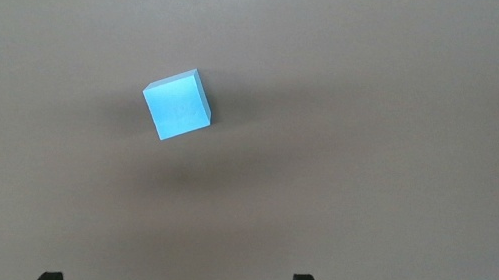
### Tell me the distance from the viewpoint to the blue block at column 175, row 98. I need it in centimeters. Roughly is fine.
43 centimeters, roughly.

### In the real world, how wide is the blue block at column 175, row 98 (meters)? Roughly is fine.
0.06 meters, roughly.

